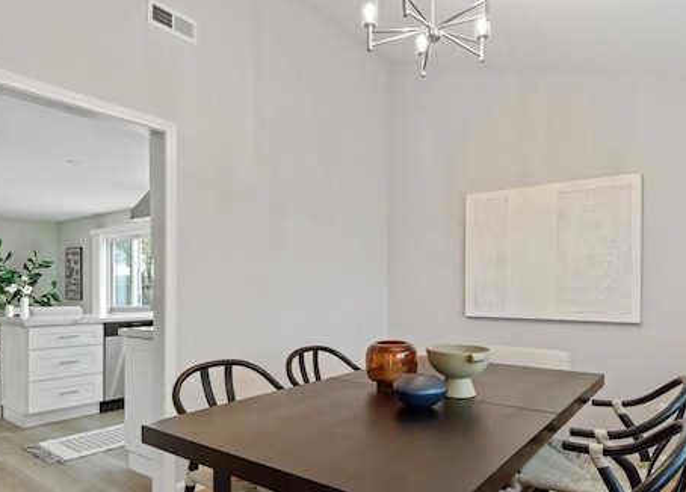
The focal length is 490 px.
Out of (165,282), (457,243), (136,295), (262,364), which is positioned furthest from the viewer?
(136,295)

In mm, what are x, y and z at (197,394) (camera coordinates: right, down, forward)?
(-822, 848, 2765)

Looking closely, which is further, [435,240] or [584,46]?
[435,240]

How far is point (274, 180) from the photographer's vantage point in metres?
3.35

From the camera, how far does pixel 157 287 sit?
267 centimetres

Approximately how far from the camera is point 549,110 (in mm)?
3544

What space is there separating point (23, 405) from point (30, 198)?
4033 mm

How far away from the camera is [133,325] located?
4.92 meters

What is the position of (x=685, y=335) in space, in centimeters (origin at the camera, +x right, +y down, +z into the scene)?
(212, 56, 291)

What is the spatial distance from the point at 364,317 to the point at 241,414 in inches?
102

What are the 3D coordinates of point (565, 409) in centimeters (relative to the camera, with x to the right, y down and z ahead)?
(77, 57, 162)

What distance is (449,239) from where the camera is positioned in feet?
13.3

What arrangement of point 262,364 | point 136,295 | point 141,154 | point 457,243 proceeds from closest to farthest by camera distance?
point 262,364
point 457,243
point 141,154
point 136,295

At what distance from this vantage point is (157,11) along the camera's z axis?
2752mm

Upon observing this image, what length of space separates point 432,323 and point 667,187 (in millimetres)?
1937

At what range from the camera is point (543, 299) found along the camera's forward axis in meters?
3.46

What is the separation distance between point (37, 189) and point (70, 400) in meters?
3.41

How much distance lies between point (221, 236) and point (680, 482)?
8.15 ft

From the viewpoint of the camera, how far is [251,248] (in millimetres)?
3144

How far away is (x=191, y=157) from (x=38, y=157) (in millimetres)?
3201

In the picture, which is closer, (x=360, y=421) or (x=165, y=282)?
(x=360, y=421)

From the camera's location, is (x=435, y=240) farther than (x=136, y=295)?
No

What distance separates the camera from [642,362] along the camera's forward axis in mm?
3056
